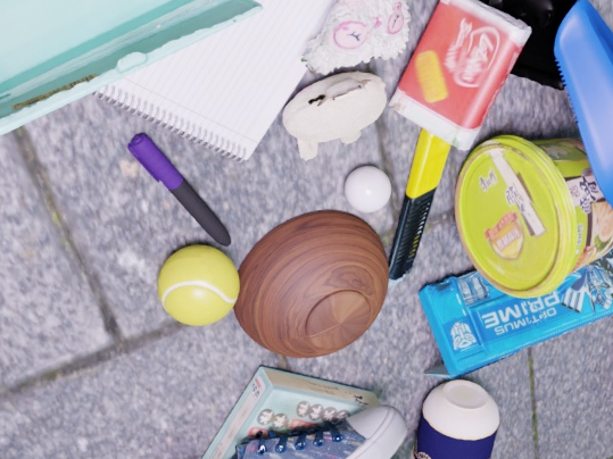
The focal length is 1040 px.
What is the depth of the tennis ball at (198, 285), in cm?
84.6
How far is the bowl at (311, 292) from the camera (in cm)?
91.9
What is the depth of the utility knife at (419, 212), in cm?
94.9
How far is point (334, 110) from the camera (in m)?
0.802
